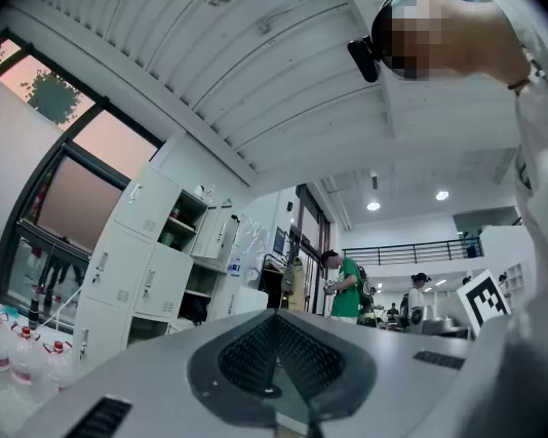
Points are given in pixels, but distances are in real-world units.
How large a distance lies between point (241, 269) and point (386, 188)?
5.217 meters

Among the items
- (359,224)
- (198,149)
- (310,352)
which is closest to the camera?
(310,352)

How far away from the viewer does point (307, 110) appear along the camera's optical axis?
1400mm

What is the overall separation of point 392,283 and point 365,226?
101.04 inches

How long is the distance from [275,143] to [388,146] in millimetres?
1230

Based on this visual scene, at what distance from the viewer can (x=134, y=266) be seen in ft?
2.224

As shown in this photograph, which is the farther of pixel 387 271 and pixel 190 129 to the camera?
pixel 387 271

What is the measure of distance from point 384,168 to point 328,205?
2.289 m

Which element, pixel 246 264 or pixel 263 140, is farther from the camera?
pixel 263 140

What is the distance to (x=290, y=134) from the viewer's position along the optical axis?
1681 mm

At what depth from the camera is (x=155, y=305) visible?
711mm

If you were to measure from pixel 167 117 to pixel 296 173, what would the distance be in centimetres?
162.9

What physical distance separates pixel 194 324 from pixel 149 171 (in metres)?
1.089

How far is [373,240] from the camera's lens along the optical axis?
5.665 metres

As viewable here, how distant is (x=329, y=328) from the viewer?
7.1 cm

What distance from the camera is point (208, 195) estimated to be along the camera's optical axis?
1253 millimetres

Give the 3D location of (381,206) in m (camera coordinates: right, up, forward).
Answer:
(3.989, 0.528, 5.181)

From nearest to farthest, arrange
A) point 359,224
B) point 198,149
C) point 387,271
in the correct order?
point 198,149, point 387,271, point 359,224

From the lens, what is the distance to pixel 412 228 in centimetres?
493.9

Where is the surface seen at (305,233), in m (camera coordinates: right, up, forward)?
(0.915, -0.412, 4.457)

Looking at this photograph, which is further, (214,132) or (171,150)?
(214,132)

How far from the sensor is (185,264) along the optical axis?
93.9cm

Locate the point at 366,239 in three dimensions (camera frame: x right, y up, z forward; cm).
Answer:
(382.6, -78.3, 582.3)
